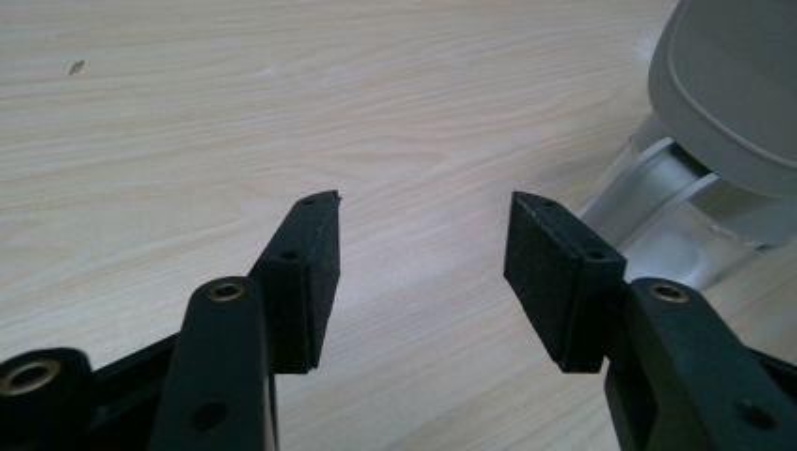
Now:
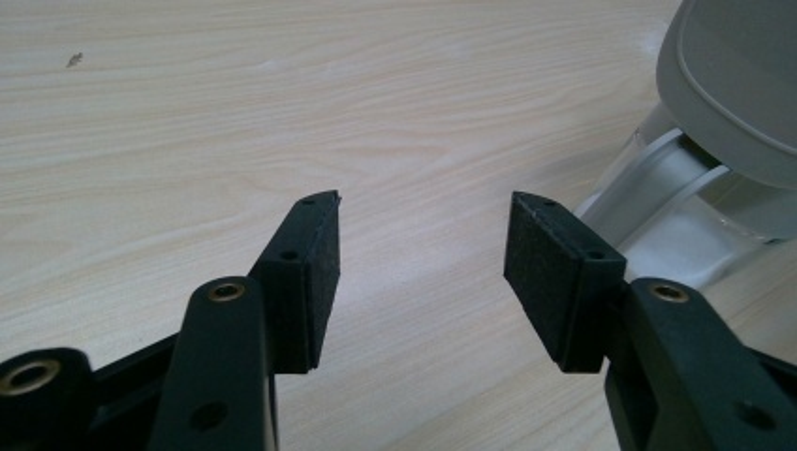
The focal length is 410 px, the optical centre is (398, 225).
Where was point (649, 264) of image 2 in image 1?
[642, 268]
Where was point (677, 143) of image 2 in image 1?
[669, 151]
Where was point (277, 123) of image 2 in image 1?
[276, 129]
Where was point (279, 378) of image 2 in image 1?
[279, 380]
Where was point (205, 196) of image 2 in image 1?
[206, 202]
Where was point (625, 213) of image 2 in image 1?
[618, 219]
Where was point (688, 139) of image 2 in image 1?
[680, 148]
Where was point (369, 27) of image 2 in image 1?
[367, 34]
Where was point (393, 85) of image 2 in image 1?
[392, 91]
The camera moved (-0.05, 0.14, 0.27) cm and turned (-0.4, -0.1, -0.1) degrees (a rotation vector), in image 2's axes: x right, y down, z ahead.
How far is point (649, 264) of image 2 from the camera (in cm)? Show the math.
Match in image 1: (642, 268)
Lens distortion: small
With the camera's turn undone = (642, 268) rotated by (0.4, 0.1, 0.1) degrees = (643, 266)
Disparity in x = 643 - 649 = -6 px, too small to triangulate
Depth by eye ≈ 18.4 cm
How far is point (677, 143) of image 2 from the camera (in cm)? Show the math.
Match in image 1: (669, 151)
Lens distortion: small
With the camera's turn undone = (669, 151) rotated by (0.4, 0.1, 0.1) degrees = (671, 148)
Disparity in x = 671 - 677 = -6 px, too small to triangulate
Depth by eye ≈ 14.5 cm
